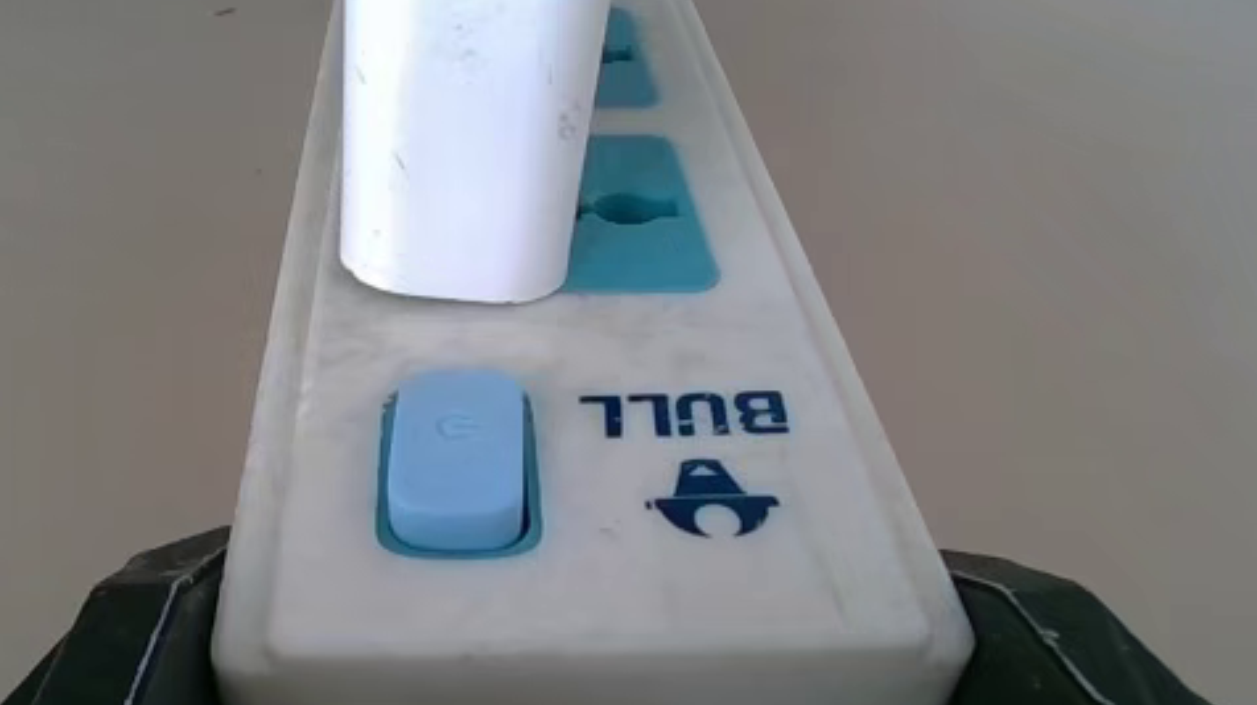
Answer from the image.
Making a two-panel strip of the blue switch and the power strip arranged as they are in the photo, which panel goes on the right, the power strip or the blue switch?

The power strip

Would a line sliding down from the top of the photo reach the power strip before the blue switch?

No

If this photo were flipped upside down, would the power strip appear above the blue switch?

Yes

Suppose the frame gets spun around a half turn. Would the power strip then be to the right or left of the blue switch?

Left

